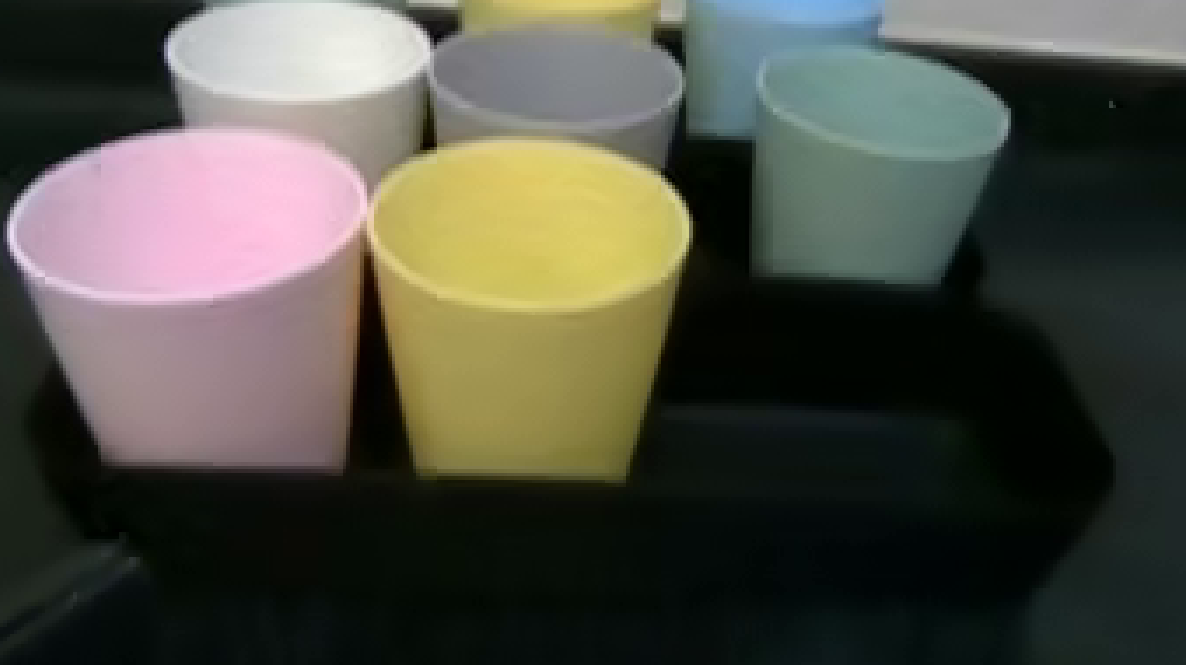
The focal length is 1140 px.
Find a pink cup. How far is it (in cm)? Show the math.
Position in the image: (204, 299)
Opposite edges: (34, 294), (359, 302)
Size in pixels = sqrt((359 - 34)^2 + (302 - 294)^2) = 325 px
True size: about 6.5 cm
Depth = focal length * true size / size in pixels = 1140 * 6.5 / 325 = 22.8 cm
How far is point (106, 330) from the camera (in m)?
0.229
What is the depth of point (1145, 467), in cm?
35.1
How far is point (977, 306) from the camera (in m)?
0.335
